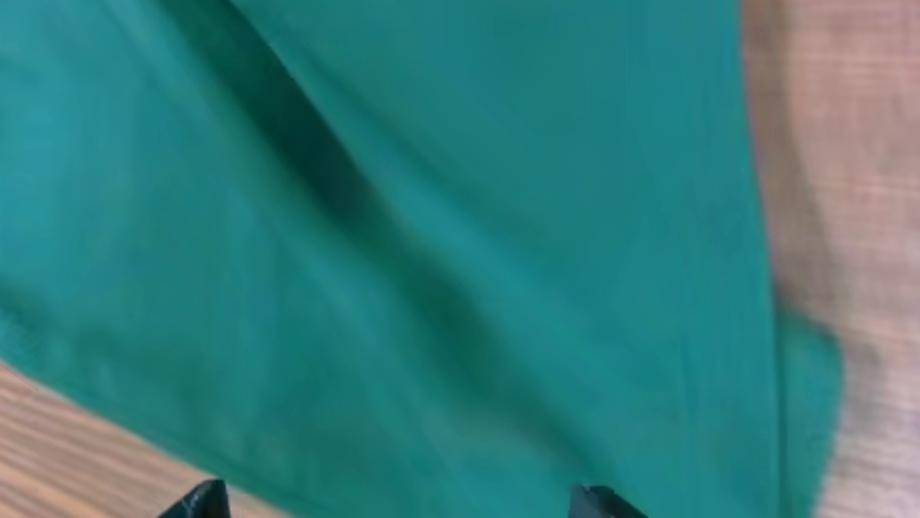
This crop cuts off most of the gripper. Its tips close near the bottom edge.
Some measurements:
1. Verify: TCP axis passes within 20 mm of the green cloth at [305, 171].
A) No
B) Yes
A
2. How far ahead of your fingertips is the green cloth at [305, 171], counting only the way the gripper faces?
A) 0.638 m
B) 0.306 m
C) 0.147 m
C
